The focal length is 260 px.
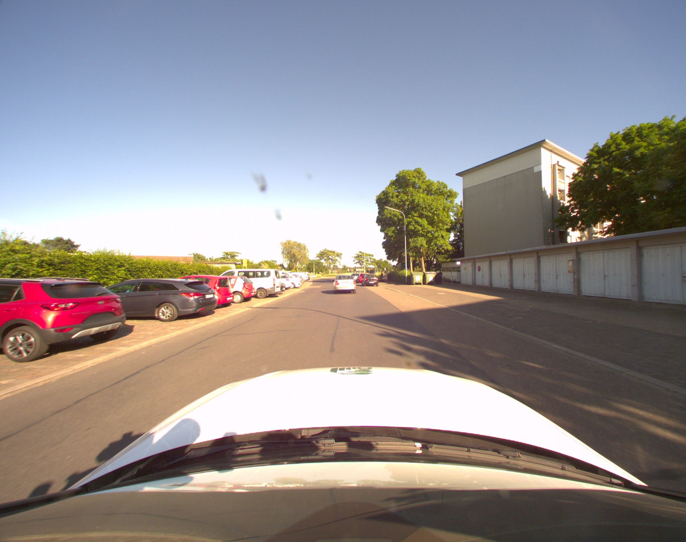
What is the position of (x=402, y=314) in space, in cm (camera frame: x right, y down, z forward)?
(201, 161, 942)

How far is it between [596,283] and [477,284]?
472 inches

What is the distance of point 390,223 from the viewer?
110ft

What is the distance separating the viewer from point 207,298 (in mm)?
9396

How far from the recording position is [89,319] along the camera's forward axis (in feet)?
17.8

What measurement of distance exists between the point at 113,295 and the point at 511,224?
39.1m

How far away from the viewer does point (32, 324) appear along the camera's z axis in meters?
4.82

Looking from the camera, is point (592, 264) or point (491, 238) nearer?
point (592, 264)

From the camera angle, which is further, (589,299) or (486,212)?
(486,212)

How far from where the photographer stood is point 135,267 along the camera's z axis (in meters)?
14.5

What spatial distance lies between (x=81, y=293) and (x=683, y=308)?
1748 centimetres

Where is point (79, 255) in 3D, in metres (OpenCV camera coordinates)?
(-12.00, -0.61, 11.46)

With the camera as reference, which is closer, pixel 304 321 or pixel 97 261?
pixel 304 321

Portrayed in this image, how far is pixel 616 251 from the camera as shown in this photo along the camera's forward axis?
1178cm

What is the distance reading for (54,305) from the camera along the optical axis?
193 inches

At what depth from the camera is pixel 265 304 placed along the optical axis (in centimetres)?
1385

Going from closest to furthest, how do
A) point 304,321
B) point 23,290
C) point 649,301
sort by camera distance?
point 23,290
point 304,321
point 649,301

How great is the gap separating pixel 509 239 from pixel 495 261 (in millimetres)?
15411

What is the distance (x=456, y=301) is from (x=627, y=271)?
718 cm

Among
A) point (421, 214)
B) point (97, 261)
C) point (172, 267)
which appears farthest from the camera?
point (421, 214)

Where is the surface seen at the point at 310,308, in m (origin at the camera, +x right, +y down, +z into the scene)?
(-1.66, 1.69, 11.25)

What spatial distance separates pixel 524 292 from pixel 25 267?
23.9 metres

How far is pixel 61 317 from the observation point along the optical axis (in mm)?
4938
